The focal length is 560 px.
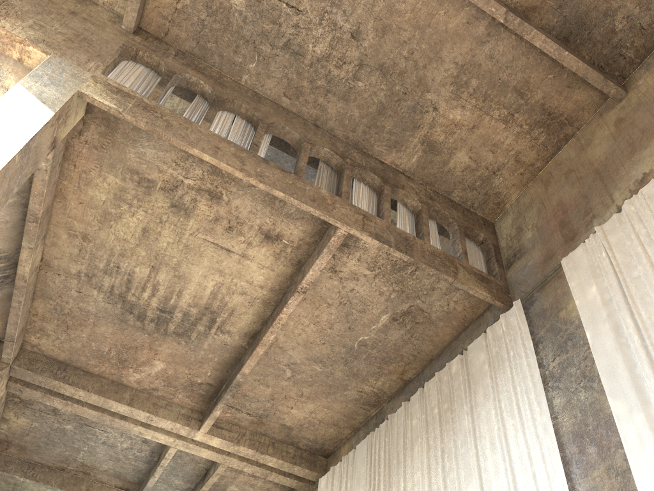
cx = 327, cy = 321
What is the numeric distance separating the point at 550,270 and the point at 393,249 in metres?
2.79

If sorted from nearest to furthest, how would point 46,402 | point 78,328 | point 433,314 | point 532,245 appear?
1. point 532,245
2. point 433,314
3. point 78,328
4. point 46,402

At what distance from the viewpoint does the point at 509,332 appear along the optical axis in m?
9.88

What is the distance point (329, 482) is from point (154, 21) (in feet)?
35.4

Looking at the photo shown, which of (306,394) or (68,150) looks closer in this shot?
(68,150)

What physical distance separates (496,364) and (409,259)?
2409 millimetres

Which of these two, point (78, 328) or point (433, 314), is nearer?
point (433, 314)

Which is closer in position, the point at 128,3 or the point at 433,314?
the point at 128,3

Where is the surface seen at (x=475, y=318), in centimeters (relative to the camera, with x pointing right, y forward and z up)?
(299, 1131, 7)

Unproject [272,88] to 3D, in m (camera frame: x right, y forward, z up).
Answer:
(-1.03, 10.60, 4.40)

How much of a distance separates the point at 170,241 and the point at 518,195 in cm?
717

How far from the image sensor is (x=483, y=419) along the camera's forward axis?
31.3ft

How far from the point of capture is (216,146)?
887 cm

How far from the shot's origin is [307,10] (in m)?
9.62

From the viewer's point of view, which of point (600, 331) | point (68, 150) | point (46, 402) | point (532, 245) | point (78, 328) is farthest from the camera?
point (46, 402)

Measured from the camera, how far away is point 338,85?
34.4 feet

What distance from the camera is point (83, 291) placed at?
11665 mm

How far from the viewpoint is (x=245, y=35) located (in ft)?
32.7

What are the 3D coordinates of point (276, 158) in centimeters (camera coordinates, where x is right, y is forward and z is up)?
(-124, 1389, 404)

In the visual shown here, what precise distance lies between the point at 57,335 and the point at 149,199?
15.6 feet

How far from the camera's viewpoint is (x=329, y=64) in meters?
10.2

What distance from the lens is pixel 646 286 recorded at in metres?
7.51

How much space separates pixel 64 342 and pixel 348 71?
28.0 ft
